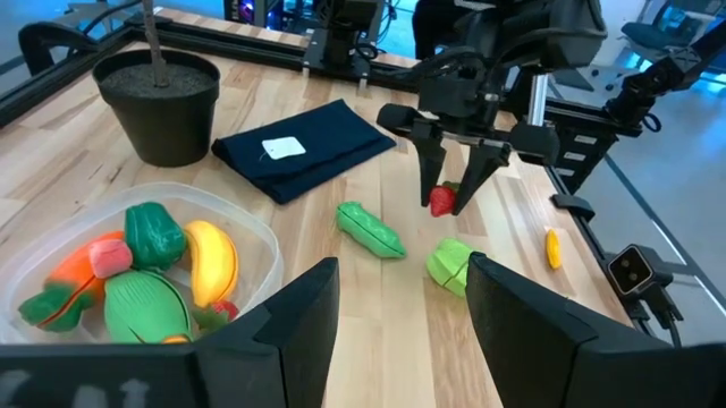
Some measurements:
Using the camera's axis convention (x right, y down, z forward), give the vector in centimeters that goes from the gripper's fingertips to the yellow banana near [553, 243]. (21.8, 2.4, 33.8)
